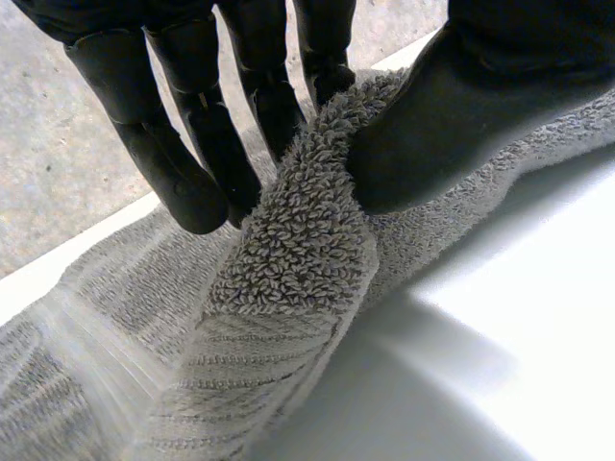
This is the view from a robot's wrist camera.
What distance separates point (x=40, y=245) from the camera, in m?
0.539
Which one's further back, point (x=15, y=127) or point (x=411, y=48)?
point (x=411, y=48)
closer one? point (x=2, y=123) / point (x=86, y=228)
point (x=2, y=123)
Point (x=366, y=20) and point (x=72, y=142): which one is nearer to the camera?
point (x=72, y=142)
